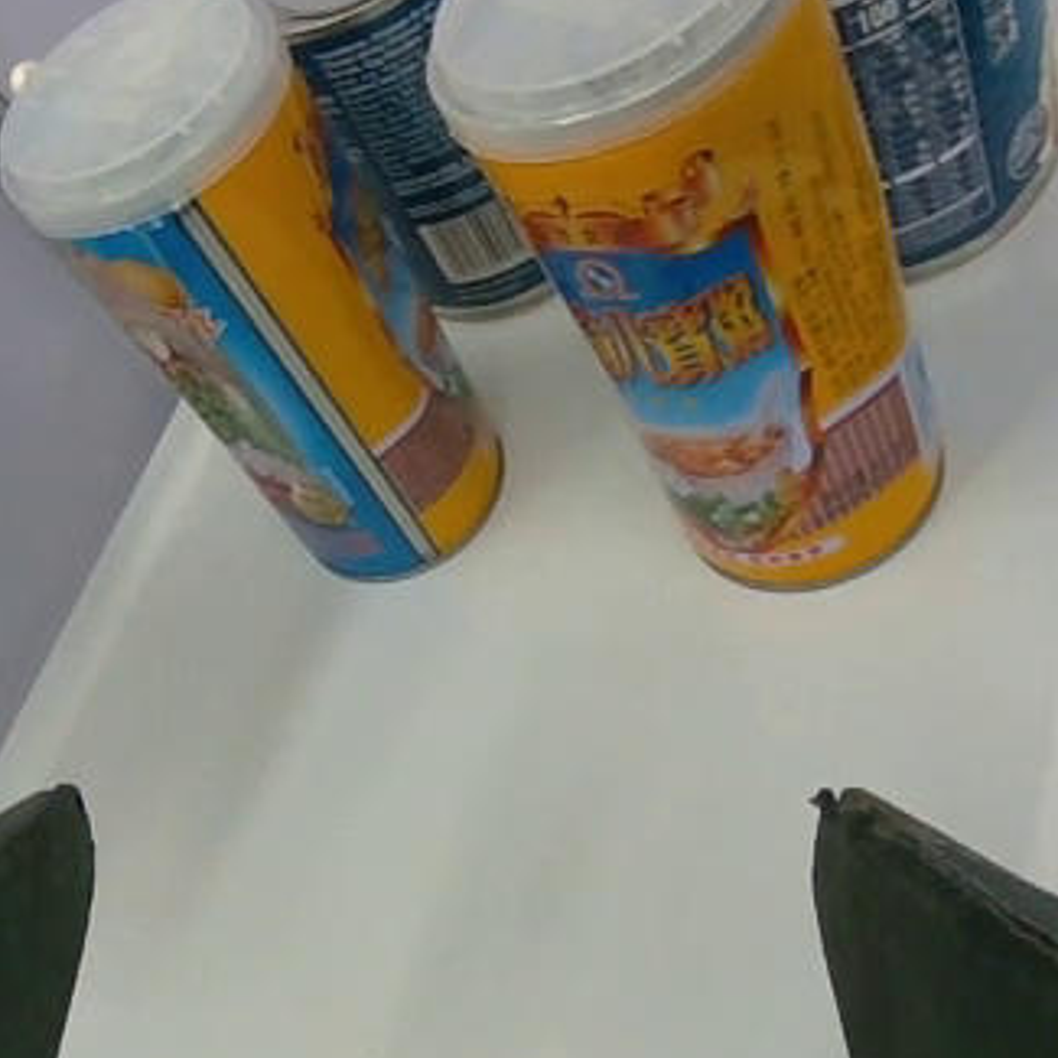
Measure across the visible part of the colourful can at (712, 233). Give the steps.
Real size ≈ 6.1 cm
Opposite edges: (554, 281), (878, 183)
Size in the image = √((878 − 554)² + (281 − 183)²) = 338 px
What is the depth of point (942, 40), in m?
0.27
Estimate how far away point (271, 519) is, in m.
0.39
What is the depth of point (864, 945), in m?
0.13
